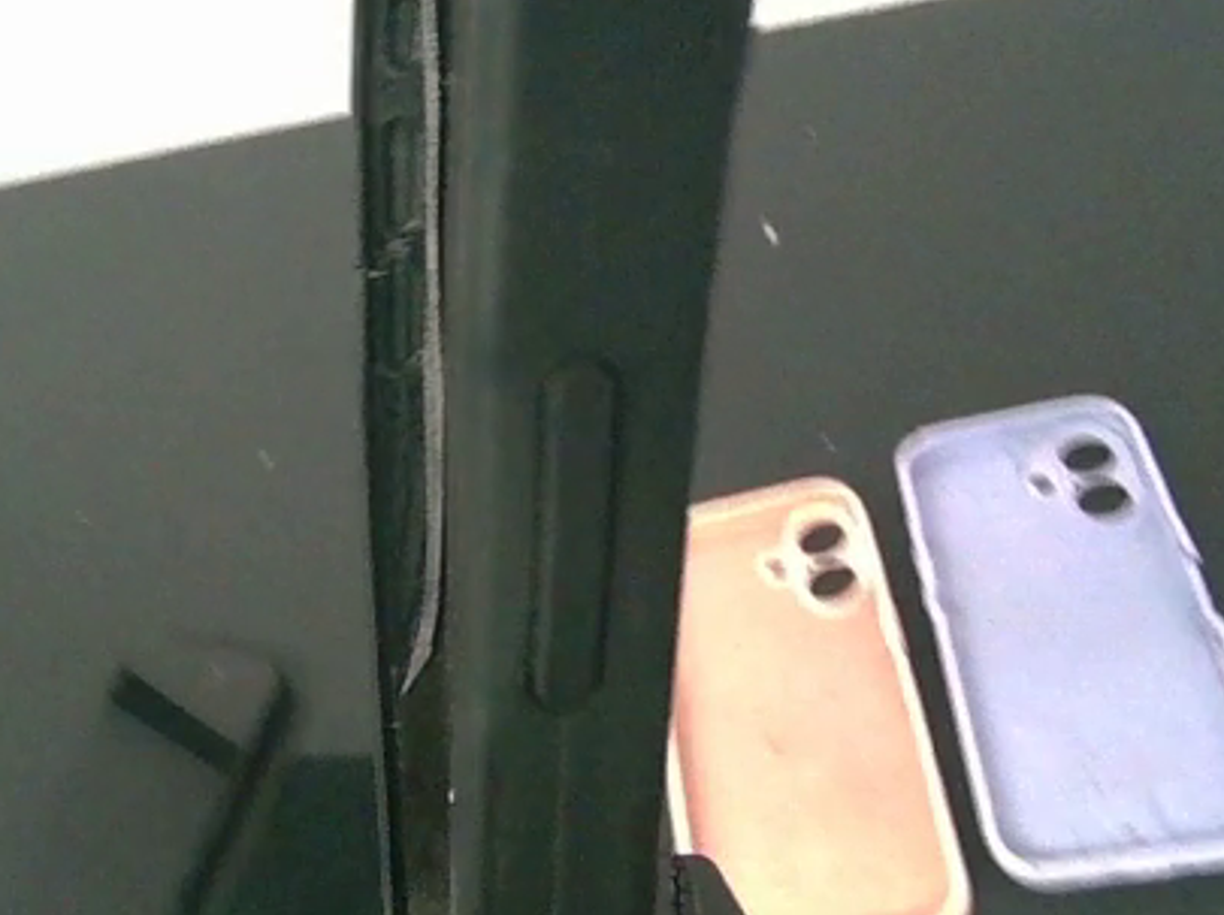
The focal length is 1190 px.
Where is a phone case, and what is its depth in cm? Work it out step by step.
Position in the image: (1119, 753)
Opposite edges: (946, 681), (1216, 616)
Size in the image = √((1216 − 946)² + (681 − 616)²) = 278 px
Real size ≈ 7.9 cm
Depth = focal length × real size / size in the image = 1190 × 7.9 / 278 = 33.8 cm
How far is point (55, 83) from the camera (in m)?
0.63
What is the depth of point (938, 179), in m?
0.47
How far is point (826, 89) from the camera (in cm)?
52.4
